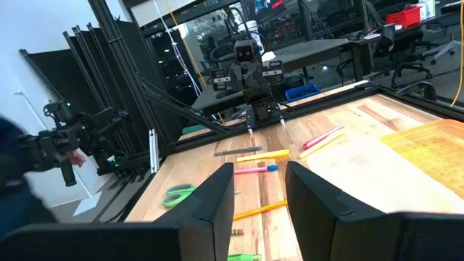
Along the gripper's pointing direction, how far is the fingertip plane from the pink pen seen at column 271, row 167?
approx. 359 millimetres

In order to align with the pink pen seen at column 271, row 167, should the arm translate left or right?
right

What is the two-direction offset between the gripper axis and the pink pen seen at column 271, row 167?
66 millimetres to the right, 202 millimetres down

